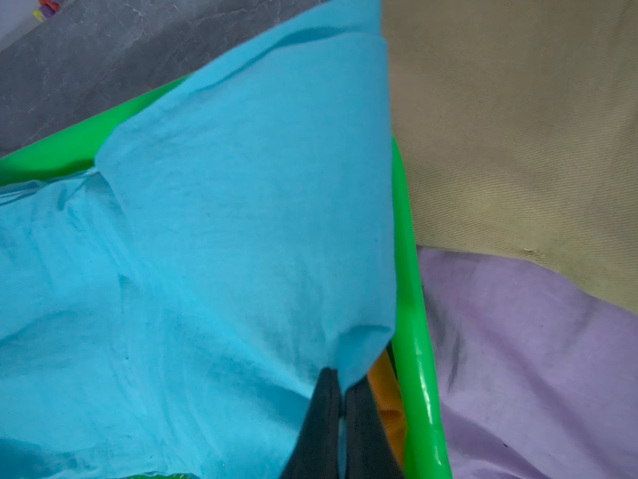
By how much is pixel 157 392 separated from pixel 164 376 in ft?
0.038

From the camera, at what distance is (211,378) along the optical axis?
132 millimetres

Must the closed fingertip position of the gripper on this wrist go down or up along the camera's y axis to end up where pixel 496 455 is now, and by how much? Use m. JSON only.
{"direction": "down", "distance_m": 0.091}

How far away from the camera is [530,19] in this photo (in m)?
0.139

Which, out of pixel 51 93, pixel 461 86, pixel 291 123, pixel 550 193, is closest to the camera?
pixel 291 123

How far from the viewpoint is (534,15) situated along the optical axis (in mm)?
138

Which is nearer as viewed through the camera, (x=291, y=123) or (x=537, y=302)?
(x=291, y=123)

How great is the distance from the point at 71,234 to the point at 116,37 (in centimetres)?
21.8

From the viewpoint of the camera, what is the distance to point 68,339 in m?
0.176

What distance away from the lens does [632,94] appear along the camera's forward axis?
0.399ft

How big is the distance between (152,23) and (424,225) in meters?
0.305

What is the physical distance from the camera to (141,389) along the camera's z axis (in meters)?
0.156

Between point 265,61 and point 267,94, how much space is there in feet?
0.034

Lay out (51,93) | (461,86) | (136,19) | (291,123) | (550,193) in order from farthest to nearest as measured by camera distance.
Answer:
(51,93), (136,19), (461,86), (550,193), (291,123)

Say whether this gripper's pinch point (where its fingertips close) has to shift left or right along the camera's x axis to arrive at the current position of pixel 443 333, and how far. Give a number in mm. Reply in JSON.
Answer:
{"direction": "right", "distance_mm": 83}

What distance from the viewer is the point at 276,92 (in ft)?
0.329

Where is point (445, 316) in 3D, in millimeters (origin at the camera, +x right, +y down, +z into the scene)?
(90, 51, 185)

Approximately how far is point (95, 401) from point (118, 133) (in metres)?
0.149

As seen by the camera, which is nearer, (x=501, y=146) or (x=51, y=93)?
(x=501, y=146)

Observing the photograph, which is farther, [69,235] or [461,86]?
[69,235]

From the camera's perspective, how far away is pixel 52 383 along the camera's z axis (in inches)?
6.94

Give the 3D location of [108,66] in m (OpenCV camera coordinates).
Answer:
(-0.216, -0.166, 0.288)

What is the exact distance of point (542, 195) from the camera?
5.38 inches

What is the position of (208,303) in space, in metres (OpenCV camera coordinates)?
(-0.050, 0.027, 0.126)

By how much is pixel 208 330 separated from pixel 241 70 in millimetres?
108

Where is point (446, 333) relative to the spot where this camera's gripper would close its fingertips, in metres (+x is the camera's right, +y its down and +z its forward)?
(0.084, 0.012, 0.090)

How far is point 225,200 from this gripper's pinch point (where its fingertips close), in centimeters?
8.3
